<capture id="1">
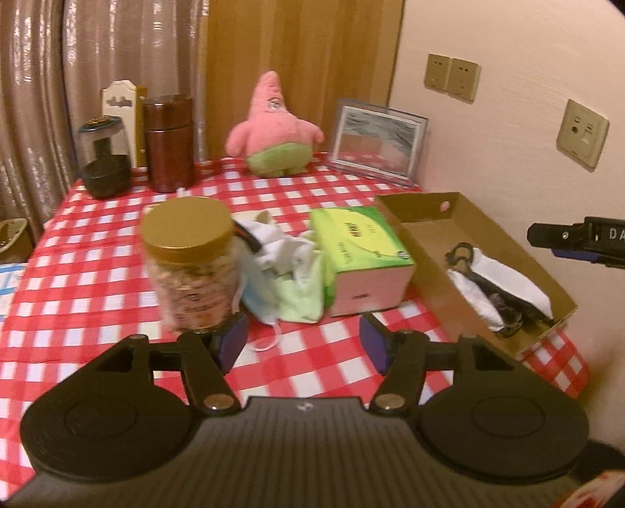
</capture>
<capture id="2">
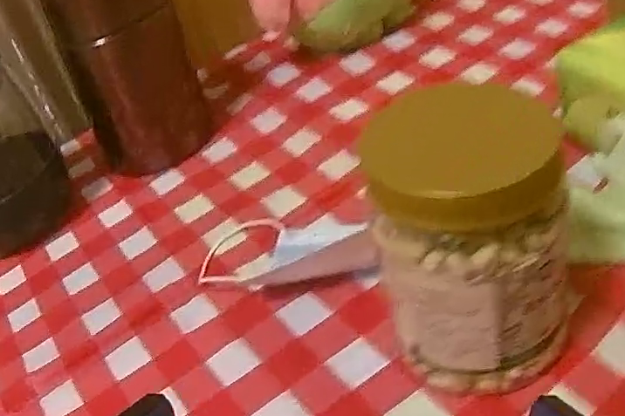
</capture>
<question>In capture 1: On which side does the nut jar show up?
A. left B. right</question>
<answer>A</answer>
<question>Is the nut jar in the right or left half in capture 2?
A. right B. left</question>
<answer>A</answer>
